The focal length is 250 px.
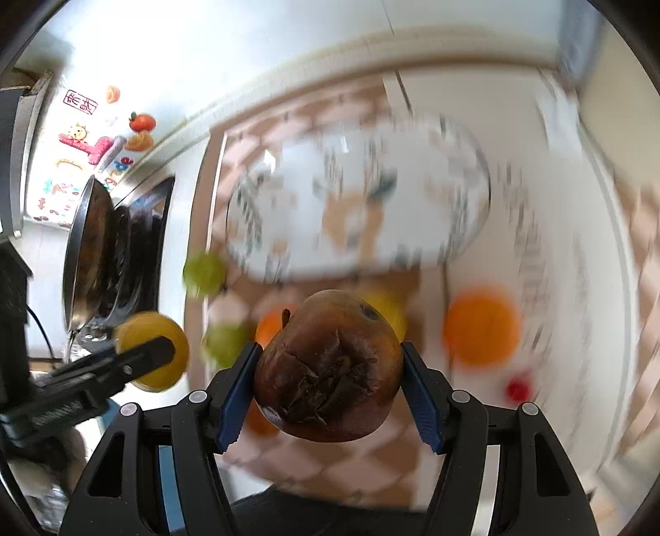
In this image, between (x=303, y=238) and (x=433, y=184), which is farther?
(x=303, y=238)

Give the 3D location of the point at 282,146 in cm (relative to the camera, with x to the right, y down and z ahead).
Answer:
(-5.2, -15.3, 26.1)

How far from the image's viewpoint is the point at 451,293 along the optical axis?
202mm

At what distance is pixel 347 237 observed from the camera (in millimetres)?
235

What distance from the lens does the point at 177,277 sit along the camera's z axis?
33.7cm

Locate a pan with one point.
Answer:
[95, 256]

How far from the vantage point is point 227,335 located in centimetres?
23.2

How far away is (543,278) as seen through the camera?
6.63 inches

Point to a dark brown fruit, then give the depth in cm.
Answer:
(328, 365), 8.0 cm

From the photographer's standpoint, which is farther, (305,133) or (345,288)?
(305,133)

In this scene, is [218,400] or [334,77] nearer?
[218,400]

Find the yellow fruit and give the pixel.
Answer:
(173,331)

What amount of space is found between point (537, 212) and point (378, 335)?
0.218 m

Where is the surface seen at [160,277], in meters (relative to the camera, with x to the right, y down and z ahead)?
(-0.278, -0.004, 0.358)

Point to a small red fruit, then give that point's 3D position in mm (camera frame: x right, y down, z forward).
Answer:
(518, 390), at (168, 98, 163)

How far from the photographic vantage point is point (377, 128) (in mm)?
235

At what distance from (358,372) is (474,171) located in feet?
0.676

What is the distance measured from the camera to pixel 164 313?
1.125 feet

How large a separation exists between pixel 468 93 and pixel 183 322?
48.4cm

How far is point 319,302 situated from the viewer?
0.318 feet

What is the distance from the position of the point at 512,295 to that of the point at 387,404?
0.172m
